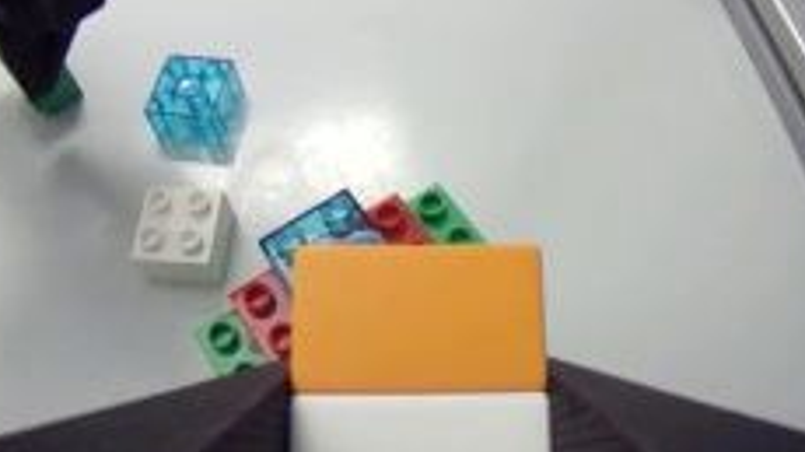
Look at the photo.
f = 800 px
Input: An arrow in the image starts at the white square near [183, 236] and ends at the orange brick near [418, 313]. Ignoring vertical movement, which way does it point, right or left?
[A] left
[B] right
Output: B
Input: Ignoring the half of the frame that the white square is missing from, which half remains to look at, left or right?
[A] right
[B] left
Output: B
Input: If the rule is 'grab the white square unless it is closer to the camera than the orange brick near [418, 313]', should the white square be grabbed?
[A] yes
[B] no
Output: A
